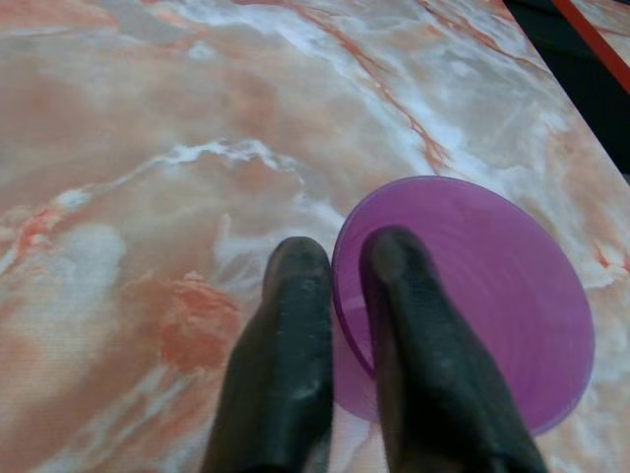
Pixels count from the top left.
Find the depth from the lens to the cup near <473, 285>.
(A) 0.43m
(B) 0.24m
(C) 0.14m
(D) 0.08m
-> C
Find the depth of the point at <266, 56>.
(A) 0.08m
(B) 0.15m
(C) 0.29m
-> C
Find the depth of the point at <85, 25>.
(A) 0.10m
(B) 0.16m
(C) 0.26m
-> C
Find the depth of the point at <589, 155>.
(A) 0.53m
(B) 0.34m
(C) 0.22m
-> B
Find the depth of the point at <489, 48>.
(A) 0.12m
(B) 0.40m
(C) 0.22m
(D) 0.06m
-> B
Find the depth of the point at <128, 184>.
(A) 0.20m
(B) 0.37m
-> A
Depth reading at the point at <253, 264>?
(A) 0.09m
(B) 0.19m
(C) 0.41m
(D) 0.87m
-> B
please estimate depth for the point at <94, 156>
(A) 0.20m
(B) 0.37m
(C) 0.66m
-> A
